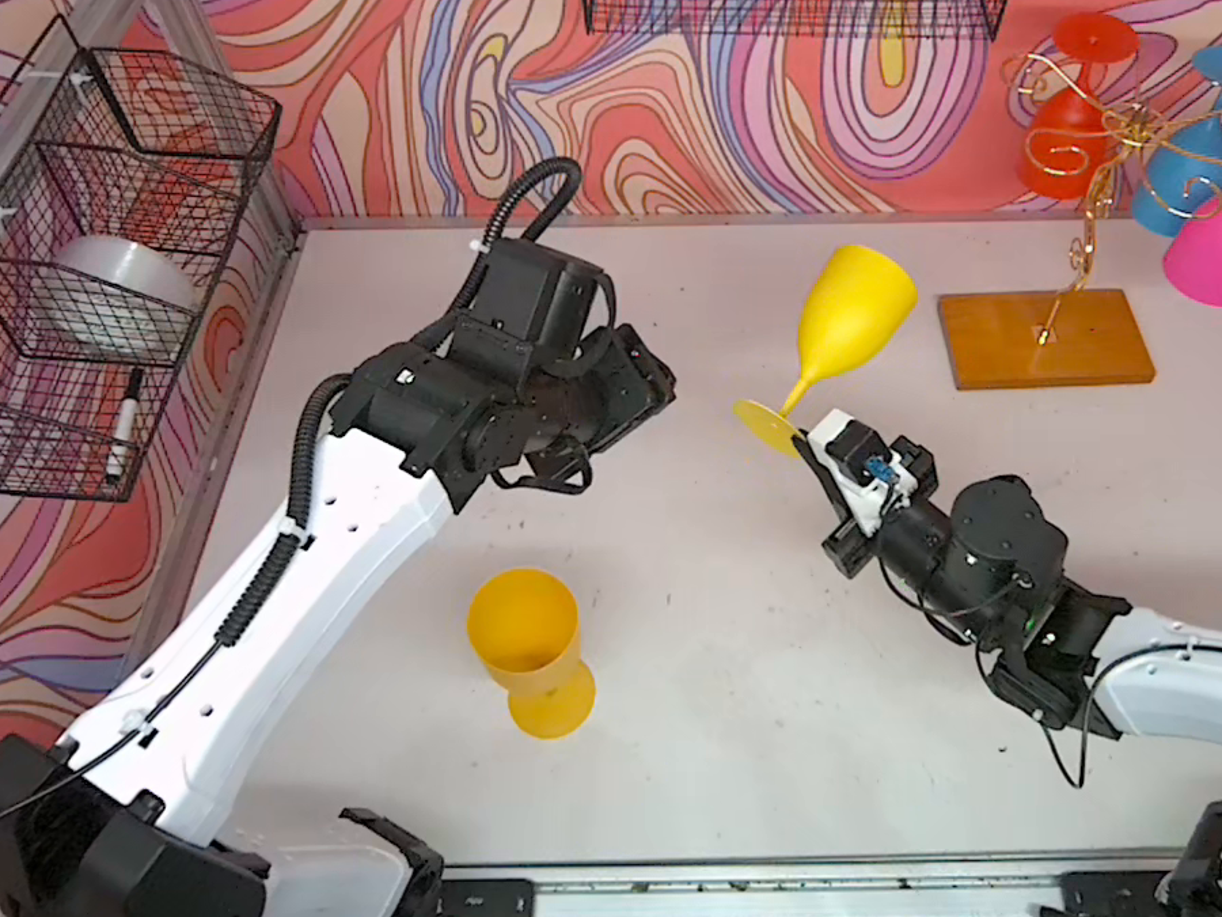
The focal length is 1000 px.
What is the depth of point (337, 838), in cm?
59.5
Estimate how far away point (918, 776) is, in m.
0.82
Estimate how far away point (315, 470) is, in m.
0.48
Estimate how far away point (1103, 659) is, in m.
0.60
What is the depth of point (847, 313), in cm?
82.9
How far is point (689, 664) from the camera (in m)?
0.88
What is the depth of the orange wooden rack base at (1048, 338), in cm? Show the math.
Opposite edges: (947, 344), (1149, 332)
Actual span ≈ 22.6 cm
Apparent span = √((1149 − 947)² + (344 − 332)²) = 202 px
Distance from the camera = focal length × actual span ÷ apparent span = 1000 × 22.6 ÷ 202 = 111.9 cm
